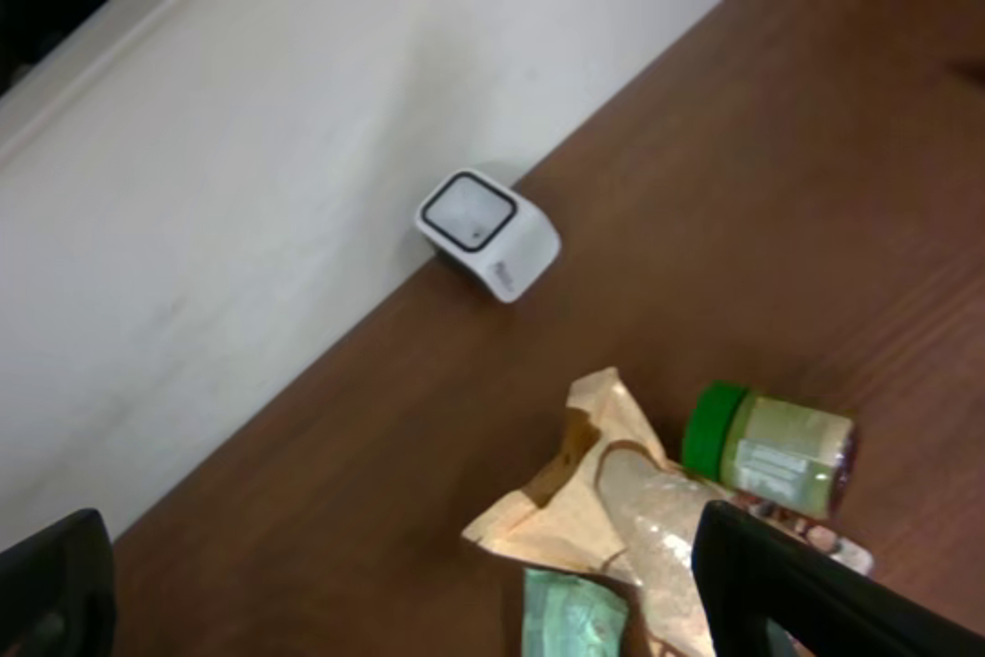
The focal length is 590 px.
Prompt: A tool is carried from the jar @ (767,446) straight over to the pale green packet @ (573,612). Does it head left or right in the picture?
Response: left

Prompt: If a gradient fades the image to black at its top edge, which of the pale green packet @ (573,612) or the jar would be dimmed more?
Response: the jar

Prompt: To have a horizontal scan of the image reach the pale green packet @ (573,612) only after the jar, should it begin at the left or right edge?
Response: right

